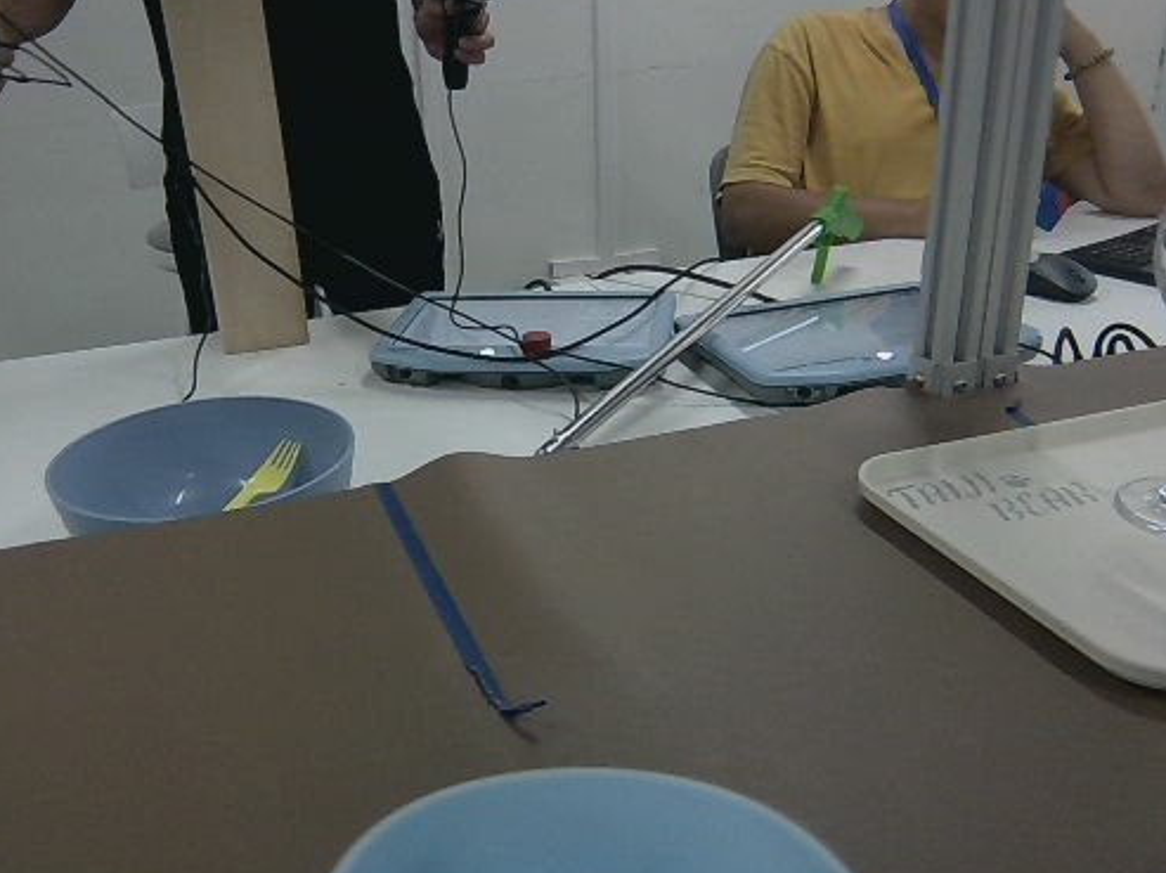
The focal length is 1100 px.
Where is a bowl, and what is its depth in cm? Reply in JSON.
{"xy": [169, 462], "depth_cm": 77.6}
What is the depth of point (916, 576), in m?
0.527
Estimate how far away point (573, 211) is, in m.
2.619
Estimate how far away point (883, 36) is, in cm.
160.4
